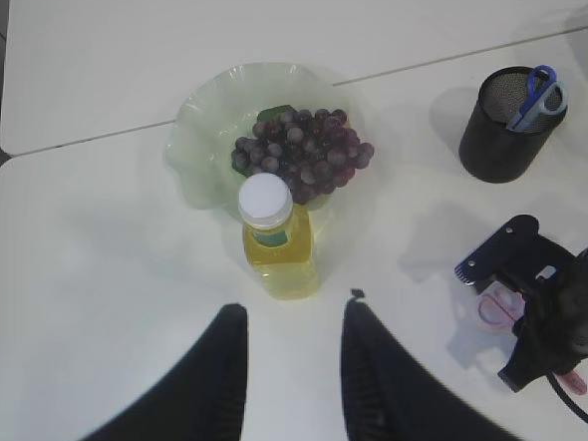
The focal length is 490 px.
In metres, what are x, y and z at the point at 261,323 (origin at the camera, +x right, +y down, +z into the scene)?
(-0.035, 0.112, 0.535)

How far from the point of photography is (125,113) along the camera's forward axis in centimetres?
67.1

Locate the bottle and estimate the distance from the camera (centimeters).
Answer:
(277, 238), 40.1 centimeters

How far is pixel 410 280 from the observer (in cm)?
53.4

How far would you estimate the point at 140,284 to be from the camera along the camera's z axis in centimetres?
57.0

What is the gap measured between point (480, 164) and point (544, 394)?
240 mm

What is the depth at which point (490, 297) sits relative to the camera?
1.683 ft

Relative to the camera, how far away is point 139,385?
0.526m

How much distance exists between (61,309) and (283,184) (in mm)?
355

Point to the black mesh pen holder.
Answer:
[507,134]

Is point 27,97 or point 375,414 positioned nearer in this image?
point 375,414

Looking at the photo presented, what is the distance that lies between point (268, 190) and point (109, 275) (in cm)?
30.4

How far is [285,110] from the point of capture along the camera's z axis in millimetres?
572

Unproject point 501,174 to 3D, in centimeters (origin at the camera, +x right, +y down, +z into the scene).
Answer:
(23.0, -5.2, 55.0)

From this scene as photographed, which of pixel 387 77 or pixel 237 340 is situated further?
pixel 387 77

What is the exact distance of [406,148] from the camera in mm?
599

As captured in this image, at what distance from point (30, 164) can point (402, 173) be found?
488mm

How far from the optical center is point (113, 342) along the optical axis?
0.547 m

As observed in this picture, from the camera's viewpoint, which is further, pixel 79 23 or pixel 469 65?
pixel 79 23

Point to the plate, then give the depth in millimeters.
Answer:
[200,146], 605 millimeters
